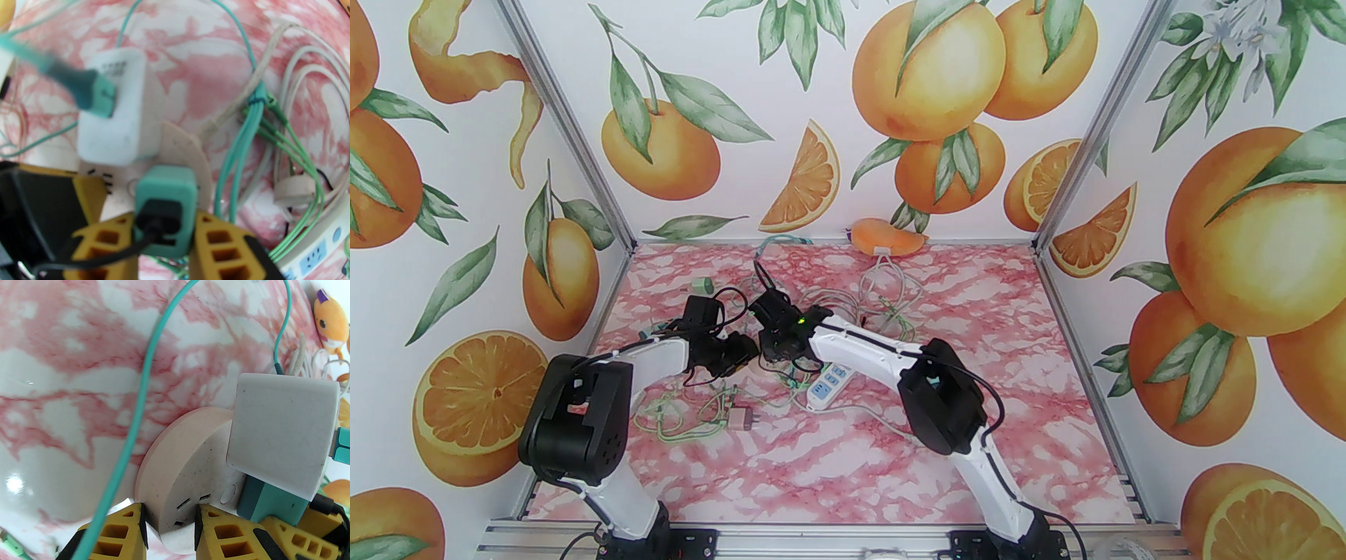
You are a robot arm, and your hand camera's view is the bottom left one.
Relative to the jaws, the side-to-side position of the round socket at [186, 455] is 1.2 cm to the right.
